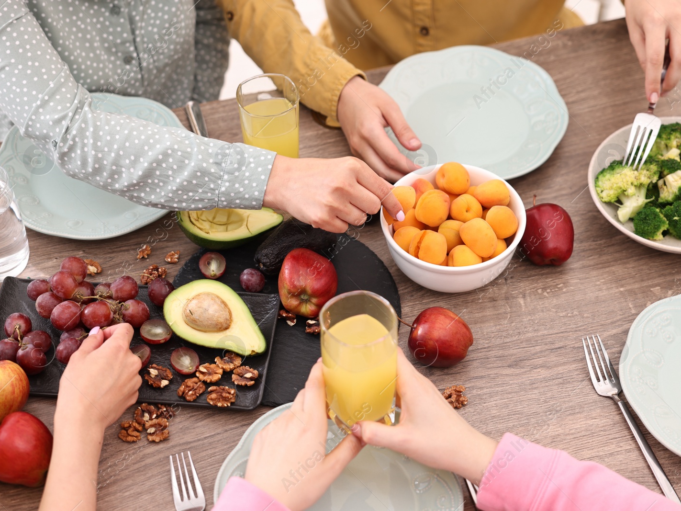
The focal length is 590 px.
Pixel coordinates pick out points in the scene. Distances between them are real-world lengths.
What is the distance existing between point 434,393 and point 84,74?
1.07 m

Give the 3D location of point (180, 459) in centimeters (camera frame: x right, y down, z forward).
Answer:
(-24, 30, 86)

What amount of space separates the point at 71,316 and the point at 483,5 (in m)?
1.38

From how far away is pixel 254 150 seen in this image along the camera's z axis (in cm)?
108

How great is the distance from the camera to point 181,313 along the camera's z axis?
0.99 meters

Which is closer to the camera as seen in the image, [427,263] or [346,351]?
[346,351]

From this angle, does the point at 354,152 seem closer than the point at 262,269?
No

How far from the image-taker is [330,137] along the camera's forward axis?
53.9 inches

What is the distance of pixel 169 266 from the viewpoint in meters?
1.12

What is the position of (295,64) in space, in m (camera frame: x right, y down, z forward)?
(-0.11, -0.46, 1.41)

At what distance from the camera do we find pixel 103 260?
1133 millimetres

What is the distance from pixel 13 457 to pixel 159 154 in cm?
54

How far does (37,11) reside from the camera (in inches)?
47.1

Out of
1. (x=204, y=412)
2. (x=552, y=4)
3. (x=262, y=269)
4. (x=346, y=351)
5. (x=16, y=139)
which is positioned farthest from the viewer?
(x=552, y=4)

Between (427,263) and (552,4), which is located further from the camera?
(552,4)

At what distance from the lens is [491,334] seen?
1011 millimetres

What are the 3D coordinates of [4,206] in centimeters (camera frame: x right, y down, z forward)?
(-61, -9, 105)

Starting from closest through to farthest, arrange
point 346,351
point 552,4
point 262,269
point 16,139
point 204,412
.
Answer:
point 346,351 → point 204,412 → point 262,269 → point 16,139 → point 552,4

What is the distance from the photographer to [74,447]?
0.80m

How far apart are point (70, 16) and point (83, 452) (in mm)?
948

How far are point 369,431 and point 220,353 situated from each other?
1.05ft

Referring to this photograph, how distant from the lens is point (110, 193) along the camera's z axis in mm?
1229

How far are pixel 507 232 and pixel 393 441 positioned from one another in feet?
1.41
